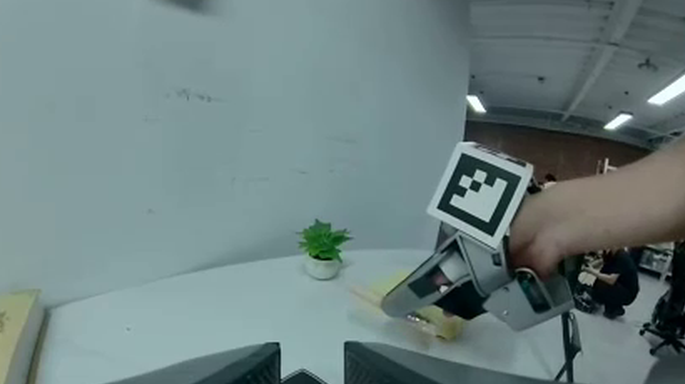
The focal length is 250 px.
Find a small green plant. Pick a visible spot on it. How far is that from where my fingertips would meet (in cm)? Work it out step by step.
Where the fingertips would meet: pixel (333, 340), depth ≈ 11.0 cm
Small green plant: pixel (319, 242), depth ≈ 44.0 cm
Forward = object depth − fingertip depth = 44.0 − 11.0 = 33.0 cm
Right of the fingertips ≈ -0.2 cm
Down from the fingertips ≈ -2.2 cm
Total distance = √(forward² + right² + down²) = √(33.0² + (-0.2)² + (-2.2)²) = 33.1 cm
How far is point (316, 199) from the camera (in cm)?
64.7
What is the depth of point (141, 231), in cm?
36.1
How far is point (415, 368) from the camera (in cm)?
7.5
